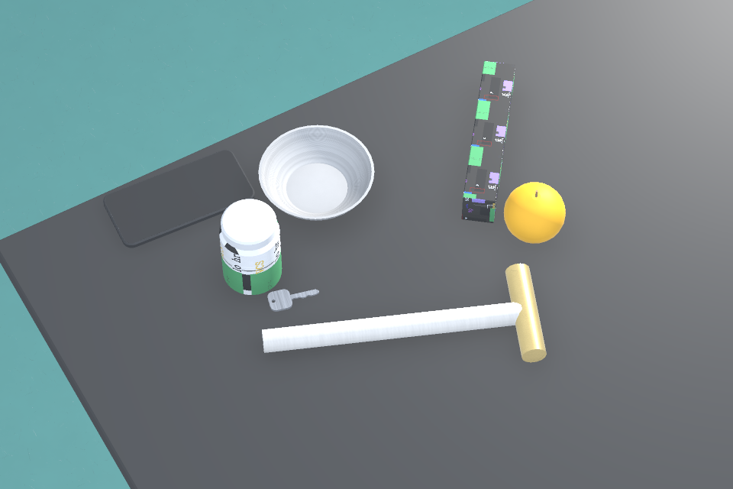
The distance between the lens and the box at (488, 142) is 2.59m.
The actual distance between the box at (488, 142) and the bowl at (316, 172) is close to 0.20m.
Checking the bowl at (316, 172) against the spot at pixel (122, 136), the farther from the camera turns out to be the spot at pixel (122, 136).
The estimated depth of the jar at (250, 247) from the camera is 2.44m.
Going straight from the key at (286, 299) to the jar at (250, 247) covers 0.10m.
